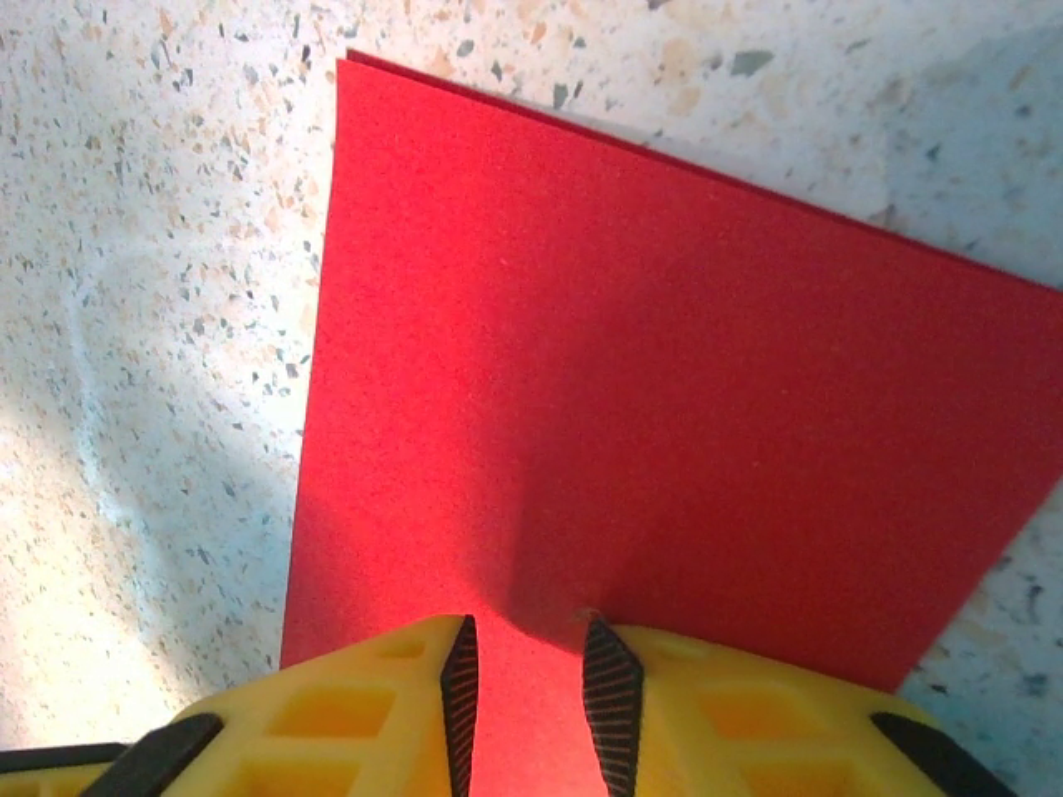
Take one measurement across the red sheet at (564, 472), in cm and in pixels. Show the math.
Actual size ≈ 9.7 cm
Edge pixels: (311, 387), (957, 606)
Size in pixels = √((957 − 311)² + (606 − 387)²) = 682 px
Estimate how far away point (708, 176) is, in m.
0.067
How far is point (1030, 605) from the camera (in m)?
0.061
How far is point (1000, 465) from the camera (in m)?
0.059
